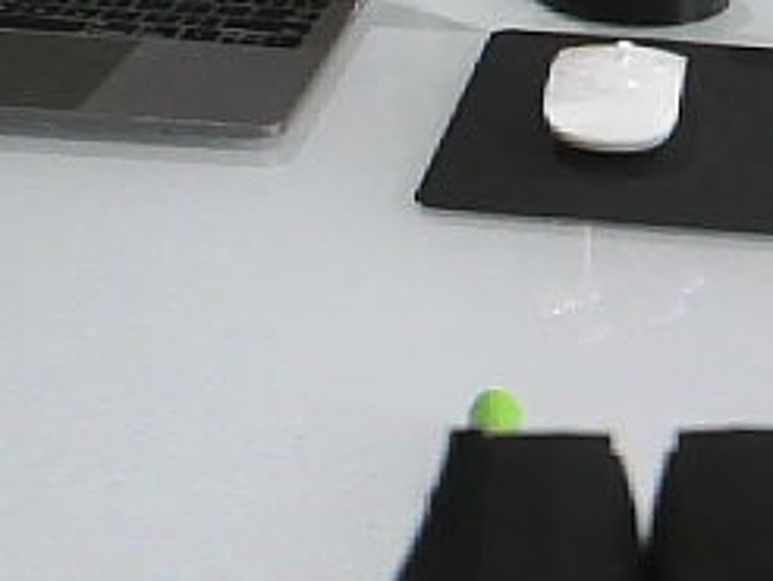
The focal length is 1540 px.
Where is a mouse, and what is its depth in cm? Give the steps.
Location: (611, 92)
Edge pixels: (545, 97), (680, 97)
Size in the image = 680 - 545 = 135 px
Real size ≈ 5.6 cm
Depth = focal length × real size / size in the image = 1540 × 5.6 / 135 = 63.9 cm
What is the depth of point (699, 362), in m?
0.496
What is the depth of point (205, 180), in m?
0.599
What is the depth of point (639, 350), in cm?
50.0
